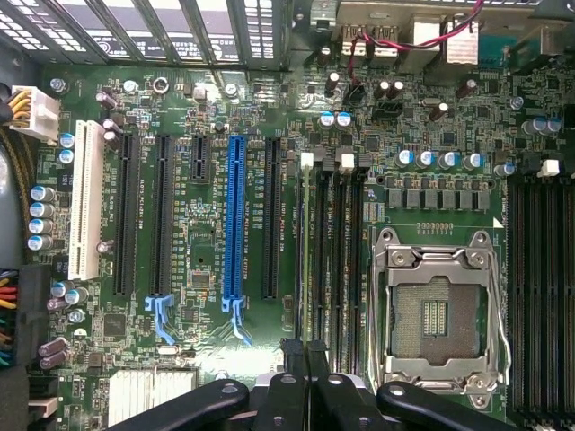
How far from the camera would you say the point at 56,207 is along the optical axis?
20.1 centimetres

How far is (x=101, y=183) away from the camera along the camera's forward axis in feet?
0.662

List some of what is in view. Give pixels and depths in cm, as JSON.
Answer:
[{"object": "ram", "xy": [306, 259], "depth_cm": 20.0}]

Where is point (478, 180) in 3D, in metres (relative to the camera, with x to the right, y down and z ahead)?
(0.115, -0.024, 0.211)

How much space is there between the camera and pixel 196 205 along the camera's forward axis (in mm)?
205

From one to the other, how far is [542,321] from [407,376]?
8.8cm

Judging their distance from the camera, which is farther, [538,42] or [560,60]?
[560,60]

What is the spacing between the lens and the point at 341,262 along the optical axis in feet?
0.672

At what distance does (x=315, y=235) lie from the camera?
0.674ft

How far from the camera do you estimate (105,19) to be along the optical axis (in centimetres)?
16.5

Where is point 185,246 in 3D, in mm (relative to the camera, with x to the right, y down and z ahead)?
(-58, 16, 204)

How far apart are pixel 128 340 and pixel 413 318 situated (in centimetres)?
16.4

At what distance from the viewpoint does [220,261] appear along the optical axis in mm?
205

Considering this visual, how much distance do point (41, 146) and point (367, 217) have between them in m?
0.193

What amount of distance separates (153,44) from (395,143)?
5.75 inches

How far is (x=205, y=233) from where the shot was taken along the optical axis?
0.672 ft
